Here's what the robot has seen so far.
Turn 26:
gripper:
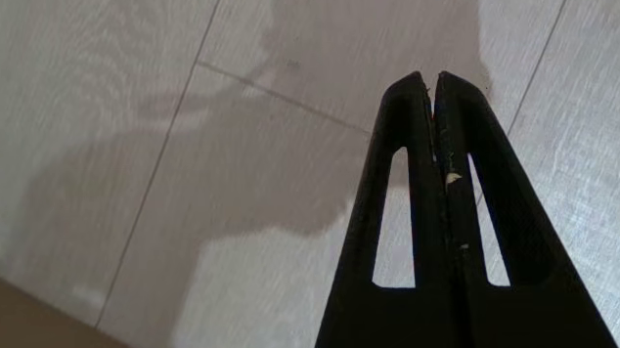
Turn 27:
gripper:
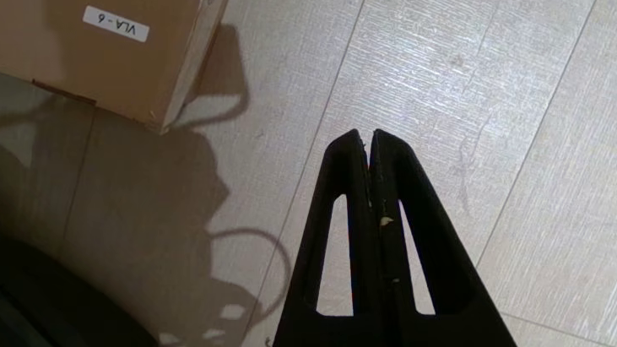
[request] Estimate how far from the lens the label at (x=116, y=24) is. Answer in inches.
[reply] 13.1
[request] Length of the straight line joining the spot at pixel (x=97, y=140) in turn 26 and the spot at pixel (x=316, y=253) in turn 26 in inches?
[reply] 6.5
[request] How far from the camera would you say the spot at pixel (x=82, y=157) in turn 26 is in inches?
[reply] 17.3
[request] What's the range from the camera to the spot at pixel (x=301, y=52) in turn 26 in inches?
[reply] 15.4
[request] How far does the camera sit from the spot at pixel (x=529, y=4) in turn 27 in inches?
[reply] 18.3
